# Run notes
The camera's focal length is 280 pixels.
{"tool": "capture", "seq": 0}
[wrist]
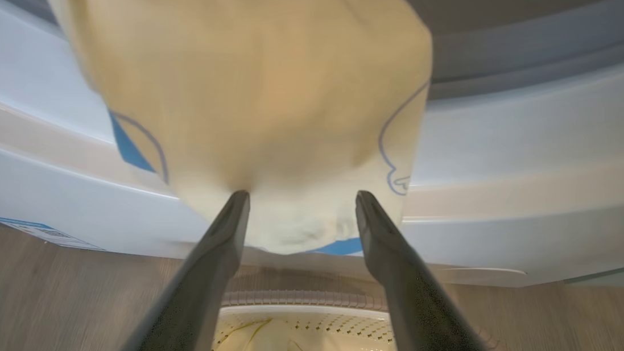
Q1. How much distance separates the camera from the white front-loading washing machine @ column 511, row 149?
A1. 12.9 cm

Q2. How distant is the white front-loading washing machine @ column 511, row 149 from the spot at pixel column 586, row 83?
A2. 4.0 cm

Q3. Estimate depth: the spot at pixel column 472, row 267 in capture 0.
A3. 26.4 cm

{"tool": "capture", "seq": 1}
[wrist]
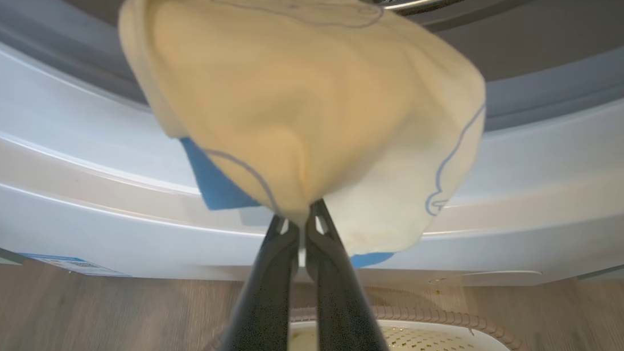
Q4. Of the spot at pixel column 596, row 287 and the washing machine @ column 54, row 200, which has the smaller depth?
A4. the washing machine @ column 54, row 200

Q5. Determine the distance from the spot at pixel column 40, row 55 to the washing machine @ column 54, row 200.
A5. 9.6 cm

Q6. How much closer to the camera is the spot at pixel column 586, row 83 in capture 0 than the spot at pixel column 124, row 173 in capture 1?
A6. 5.5 cm

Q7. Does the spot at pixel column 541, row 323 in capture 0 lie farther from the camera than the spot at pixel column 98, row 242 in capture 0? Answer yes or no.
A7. yes

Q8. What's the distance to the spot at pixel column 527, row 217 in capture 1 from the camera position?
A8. 15.8 cm

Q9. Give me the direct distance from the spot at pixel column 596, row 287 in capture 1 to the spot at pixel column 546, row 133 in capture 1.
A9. 50.1 cm

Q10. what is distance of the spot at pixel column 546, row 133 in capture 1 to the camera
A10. 11.6 cm

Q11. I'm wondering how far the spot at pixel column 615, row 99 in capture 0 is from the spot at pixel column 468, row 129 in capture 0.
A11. 5.1 cm

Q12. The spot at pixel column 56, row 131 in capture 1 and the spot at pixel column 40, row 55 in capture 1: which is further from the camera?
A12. the spot at pixel column 56, row 131 in capture 1

